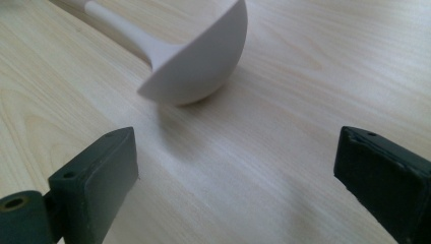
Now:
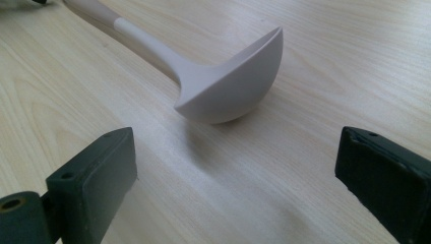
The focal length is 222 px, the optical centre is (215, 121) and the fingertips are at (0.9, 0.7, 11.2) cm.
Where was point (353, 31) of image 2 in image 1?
[332, 7]
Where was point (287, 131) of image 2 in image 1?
[260, 107]
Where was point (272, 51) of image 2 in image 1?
[235, 21]
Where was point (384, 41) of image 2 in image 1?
[366, 16]
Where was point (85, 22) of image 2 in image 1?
[58, 8]
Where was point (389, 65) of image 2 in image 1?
[369, 40]
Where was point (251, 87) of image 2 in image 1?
[215, 59]
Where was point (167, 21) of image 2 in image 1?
[141, 4]
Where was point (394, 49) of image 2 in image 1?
[375, 24]
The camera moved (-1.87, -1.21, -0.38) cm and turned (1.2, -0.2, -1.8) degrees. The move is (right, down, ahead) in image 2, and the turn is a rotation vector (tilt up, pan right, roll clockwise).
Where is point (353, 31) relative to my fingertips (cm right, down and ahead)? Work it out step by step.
In image 1: (332, 7)
Lens distortion: small
Without the rotation = (332, 7) rotated by (-1.2, 0.2, 1.8) degrees = (335, 16)
Shift in x = 335 - 353 = -18 px
Pixels from centre = 335 - 215 = 120 px
Depth = (focal length * move right - pixels from centre * move ahead) / shift = (222 * (-1.87) - 120 * (-0.38)) / (-18) = (-415.14 - (-45.6)) / (-18) = -369.54 / (-18) = 20.5 cm
Right of the camera ~ 12.9 cm
Down from the camera ~ -8.5 cm
From the fingertips = (right, down, depth) - fingertips = (12.9, -8.5, 20.5) - (0.9, 0.7, 11.2) = (12.0, -9.2, 9.3) cm
Between the fingers? no
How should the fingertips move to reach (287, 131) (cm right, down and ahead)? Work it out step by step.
In image 1: (260, 107)
Lens distortion: small
Without the rotation = (260, 107) rotated by (-1.2, 0.2, 1.8) degrees = (261, 113)
Shift in x = 261 - 287 = -26 px
Pixels from centre = 261 - 215 = 46 px
Depth = (focal length * move right - pixels from centre * move ahead) / shift = (222 * (-1.87) - 46 * (-0.38)) / (-26) = (-415.14 - (-17.48)) / (-26) = -397.66 / (-26) = 15.3 cm
Right of the camera = (x - centre x) * depth / focal length = (287 - 215) * 15.3 / 222 = 5.0 cm
Down from the camera = (y - centre y) * depth / focal length = (131 - 121) * 15.3 / 222 = 0.7 cm
From the fingertips = (right, down, depth) - fingertips = (5.0, 0.7, 15.3) - (0.9, 0.7, 11.2) = (4.1, 0.0, 4.1) cm
Between the fingers? no
